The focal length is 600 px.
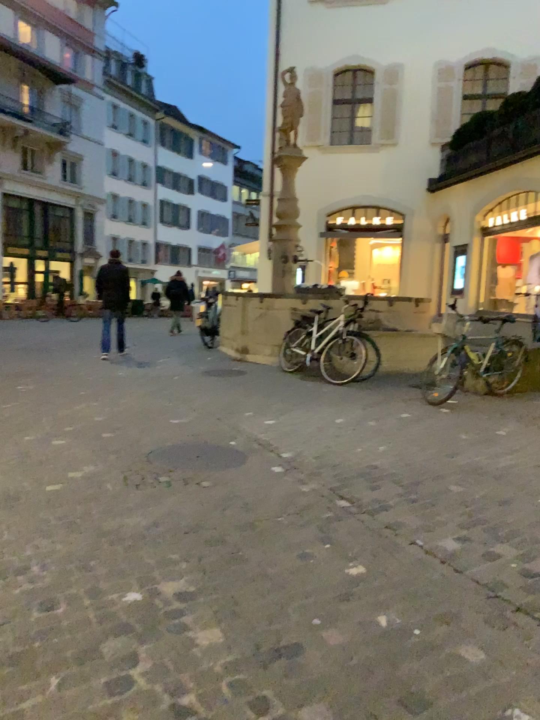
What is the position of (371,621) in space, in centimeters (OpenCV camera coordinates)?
(40, 106, 233)

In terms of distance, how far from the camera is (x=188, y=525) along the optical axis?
316cm

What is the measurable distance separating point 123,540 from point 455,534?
174cm

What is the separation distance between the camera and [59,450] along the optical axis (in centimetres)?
438

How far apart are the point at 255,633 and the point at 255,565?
552mm

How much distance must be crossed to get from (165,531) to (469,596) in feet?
4.89

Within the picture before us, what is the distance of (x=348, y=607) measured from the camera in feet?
7.96

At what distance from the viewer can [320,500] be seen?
3.65 m

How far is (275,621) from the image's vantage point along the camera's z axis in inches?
90.2

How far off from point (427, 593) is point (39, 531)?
6.21 ft

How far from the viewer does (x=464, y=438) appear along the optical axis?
498 cm

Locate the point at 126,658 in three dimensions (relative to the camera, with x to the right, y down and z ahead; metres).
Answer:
(-0.49, 1.04, 2.03)

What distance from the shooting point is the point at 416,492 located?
383cm

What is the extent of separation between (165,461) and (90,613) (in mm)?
2012

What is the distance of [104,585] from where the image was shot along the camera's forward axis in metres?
2.50

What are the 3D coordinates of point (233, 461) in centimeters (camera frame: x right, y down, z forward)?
(-26, 80, 438)

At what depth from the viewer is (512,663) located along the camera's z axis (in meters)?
2.11
